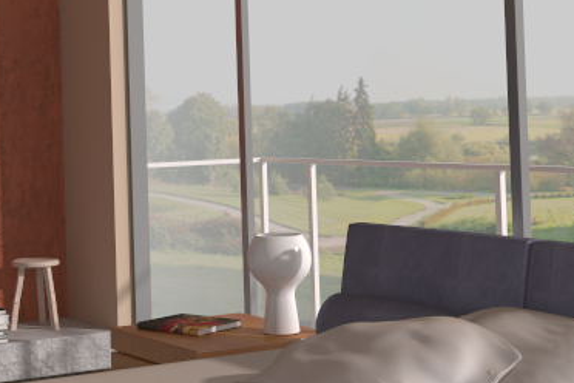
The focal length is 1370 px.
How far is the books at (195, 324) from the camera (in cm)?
491.7
